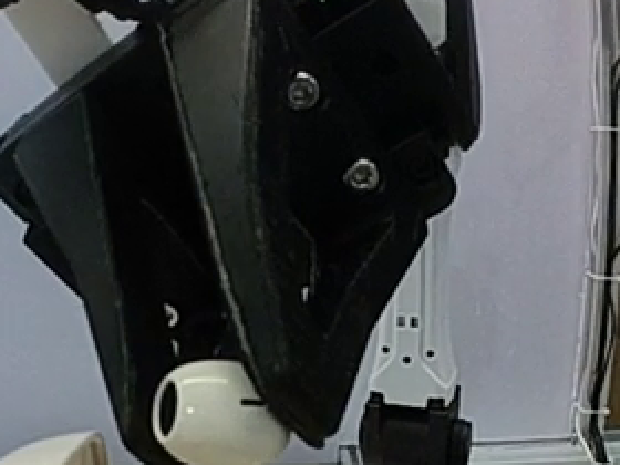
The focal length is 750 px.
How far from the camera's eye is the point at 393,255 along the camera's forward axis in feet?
0.46

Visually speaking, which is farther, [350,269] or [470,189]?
[470,189]

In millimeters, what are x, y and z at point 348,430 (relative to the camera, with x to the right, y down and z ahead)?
(46, 218, 810)

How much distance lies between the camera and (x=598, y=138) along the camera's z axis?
0.78m

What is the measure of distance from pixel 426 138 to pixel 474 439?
2.409ft

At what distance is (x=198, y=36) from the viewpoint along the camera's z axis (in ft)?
0.42

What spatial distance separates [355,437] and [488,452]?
0.505ft

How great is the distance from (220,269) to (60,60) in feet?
0.26

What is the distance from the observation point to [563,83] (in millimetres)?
784

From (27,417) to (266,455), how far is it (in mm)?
799

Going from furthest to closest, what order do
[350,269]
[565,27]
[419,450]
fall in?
[565,27] > [419,450] > [350,269]

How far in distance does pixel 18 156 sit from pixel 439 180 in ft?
0.29

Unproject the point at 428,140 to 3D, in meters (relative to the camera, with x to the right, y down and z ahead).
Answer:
(0.025, -0.020, 0.159)

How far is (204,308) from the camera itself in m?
0.15

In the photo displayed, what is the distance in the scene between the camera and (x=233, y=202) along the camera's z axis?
0.11m

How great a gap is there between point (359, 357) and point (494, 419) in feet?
2.51

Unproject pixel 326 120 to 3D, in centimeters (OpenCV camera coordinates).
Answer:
(0.3, -2.1, 14.1)

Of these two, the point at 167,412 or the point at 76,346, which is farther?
the point at 76,346

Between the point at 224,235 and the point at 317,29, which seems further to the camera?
the point at 317,29

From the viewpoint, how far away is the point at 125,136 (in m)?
0.14

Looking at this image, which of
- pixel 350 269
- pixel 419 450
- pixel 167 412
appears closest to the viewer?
pixel 167 412

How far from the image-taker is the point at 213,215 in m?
0.11

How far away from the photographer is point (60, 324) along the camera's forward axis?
792 millimetres
